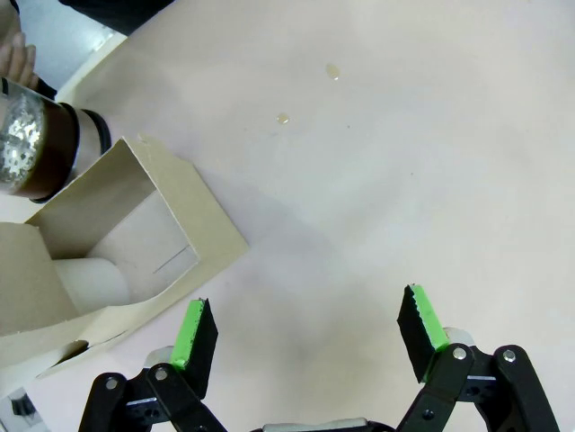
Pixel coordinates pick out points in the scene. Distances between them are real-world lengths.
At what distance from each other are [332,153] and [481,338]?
0.622 ft

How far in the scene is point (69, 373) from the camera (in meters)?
0.271

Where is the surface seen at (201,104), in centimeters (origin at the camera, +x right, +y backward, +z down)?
(-7.2, -25.8, -9.8)

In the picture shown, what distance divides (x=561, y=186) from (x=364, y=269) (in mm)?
193

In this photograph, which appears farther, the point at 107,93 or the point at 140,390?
the point at 107,93

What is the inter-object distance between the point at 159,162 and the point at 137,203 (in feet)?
0.312

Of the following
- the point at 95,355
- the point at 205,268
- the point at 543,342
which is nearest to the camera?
the point at 205,268

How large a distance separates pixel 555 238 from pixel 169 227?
1.077 feet

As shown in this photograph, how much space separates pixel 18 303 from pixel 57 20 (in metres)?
2.335

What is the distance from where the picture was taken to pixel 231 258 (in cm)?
21.6

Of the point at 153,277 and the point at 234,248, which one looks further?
the point at 153,277

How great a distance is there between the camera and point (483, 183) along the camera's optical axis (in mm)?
222

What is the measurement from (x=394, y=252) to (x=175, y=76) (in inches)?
9.37

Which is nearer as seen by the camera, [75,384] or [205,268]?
[205,268]

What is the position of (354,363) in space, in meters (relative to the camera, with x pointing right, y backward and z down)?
(0.051, -0.231, 0.109)

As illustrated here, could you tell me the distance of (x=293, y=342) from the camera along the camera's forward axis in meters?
0.239

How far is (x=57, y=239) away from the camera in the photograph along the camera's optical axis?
20.6cm

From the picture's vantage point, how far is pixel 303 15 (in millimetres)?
248

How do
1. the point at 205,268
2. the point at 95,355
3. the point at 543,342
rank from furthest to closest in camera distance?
the point at 95,355
the point at 543,342
the point at 205,268

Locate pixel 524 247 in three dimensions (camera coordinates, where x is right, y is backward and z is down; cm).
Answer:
(19.1, -21.4, 2.1)

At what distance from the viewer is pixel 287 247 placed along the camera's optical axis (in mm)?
242

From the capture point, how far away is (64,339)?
0.132 meters

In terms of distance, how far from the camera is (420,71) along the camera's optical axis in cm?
23.2
